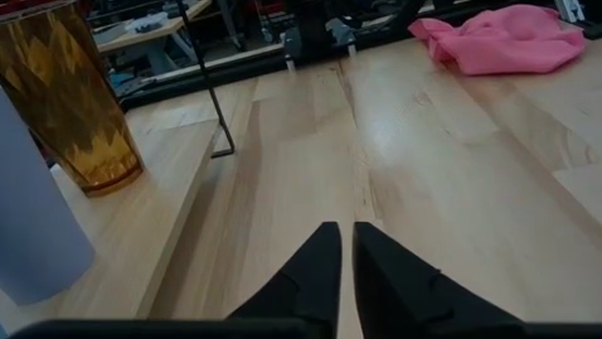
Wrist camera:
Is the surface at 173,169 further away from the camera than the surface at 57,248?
yes
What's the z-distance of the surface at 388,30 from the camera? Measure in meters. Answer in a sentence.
Relative to the camera, the surface at 388,30 sits at a depth of 0.692 meters.
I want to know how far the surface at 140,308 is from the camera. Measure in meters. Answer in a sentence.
The distance between the lens and the surface at 140,308 is 0.252 meters.
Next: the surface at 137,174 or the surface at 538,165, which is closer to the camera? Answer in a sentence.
When the surface at 137,174 and the surface at 538,165 are compared by distance to the camera, the closer is the surface at 538,165.
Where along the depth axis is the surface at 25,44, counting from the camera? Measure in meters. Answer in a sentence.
From the viewpoint of this photo, the surface at 25,44 is 0.307 meters away.
